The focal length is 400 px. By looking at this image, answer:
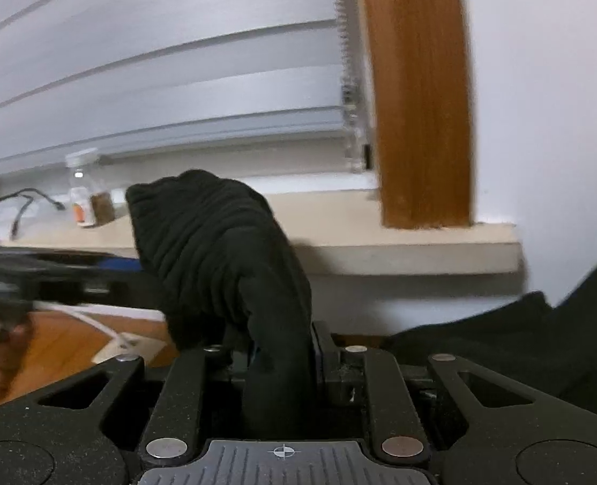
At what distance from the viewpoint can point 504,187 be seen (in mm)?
313

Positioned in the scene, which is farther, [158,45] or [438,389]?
[158,45]

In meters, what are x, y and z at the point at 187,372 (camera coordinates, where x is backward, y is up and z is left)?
(-0.079, -0.027, 0.023)

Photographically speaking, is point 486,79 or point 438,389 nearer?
point 438,389

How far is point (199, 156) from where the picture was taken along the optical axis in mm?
411

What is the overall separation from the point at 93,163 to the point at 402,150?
33.7 cm

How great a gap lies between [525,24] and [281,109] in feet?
0.80

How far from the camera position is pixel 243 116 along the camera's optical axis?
382 mm

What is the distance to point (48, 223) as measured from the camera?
1.392 feet

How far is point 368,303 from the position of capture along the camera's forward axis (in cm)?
36.7

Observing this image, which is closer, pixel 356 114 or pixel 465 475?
pixel 465 475

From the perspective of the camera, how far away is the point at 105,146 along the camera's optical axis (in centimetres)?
40.3

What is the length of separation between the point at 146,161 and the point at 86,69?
12.7 centimetres

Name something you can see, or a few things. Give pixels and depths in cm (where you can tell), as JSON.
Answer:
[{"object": "small bottle", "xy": [84, 194], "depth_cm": 40.5}, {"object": "beige window sill", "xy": [385, 247]}, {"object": "garment", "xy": [218, 242]}, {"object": "wooden tabletop", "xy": [63, 349]}]

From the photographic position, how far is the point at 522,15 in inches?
10.07

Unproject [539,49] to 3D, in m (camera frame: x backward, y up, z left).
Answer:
(-0.265, 0.163, -0.205)

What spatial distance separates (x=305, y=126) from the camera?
0.38 meters

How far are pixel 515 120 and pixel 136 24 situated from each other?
0.37 meters
